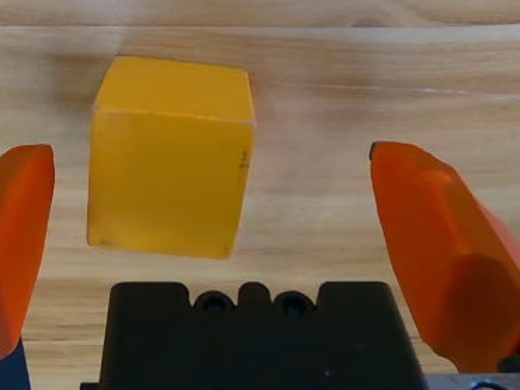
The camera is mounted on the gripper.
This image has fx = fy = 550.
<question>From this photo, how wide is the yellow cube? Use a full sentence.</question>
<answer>In reality, the yellow cube is 1.5 inches wide.</answer>
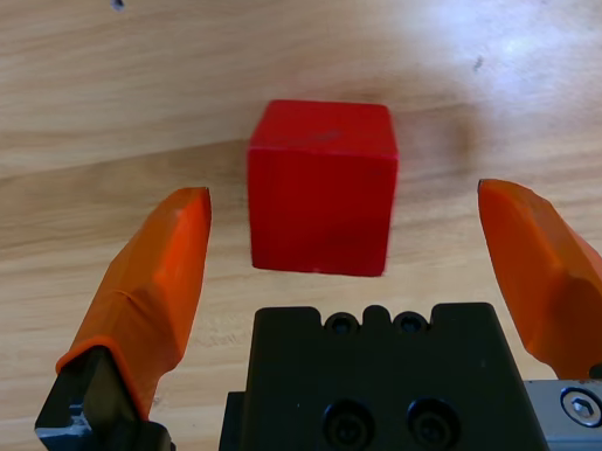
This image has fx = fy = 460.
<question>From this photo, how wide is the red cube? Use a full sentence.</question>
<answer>In reality, the red cube is 1.5 inches wide.</answer>
